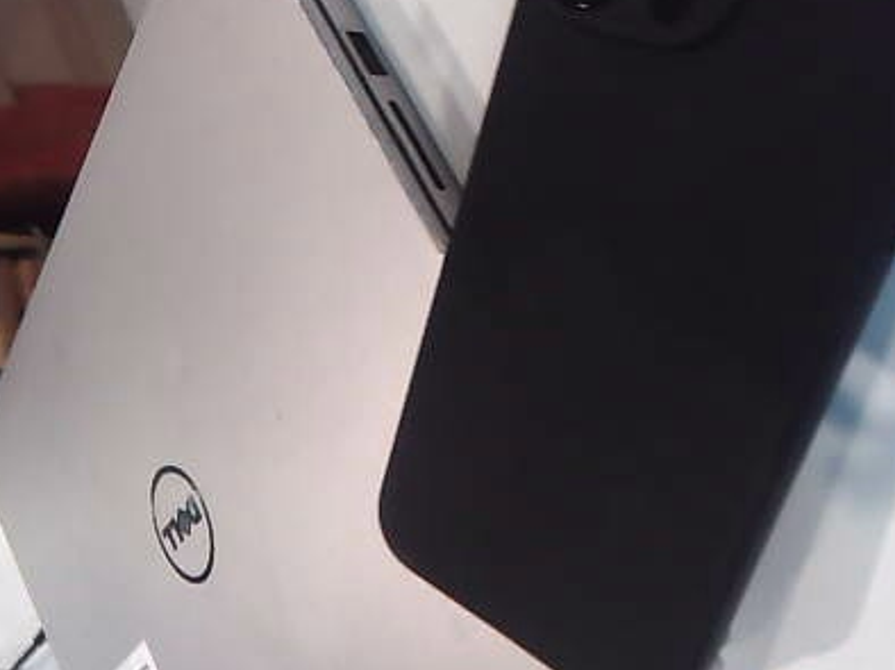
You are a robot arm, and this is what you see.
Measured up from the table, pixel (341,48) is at 0.016 metres.
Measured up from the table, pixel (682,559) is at 0.023 metres.
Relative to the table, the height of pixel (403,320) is 0.020 metres.
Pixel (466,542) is 0.031 metres above the table.
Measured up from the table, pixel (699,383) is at 0.020 metres.
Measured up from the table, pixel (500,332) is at 0.026 metres.
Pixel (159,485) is 0.020 metres above the table.
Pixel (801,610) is 0.000 metres above the table.
